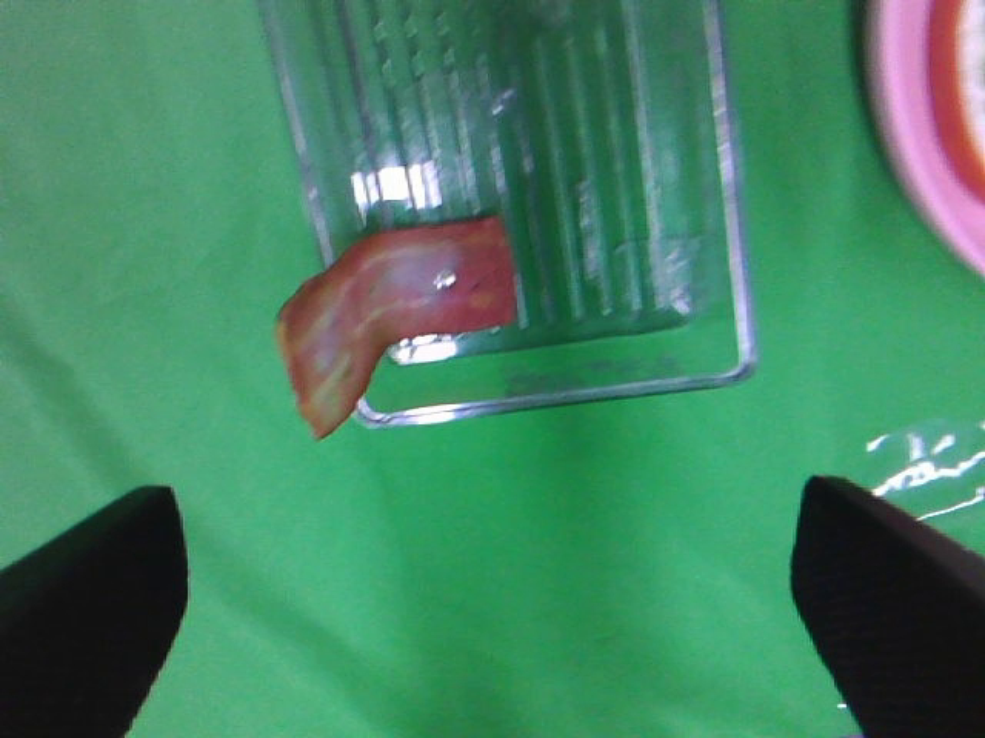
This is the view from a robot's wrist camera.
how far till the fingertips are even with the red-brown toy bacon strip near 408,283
16.8cm.
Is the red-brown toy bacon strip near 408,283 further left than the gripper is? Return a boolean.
True
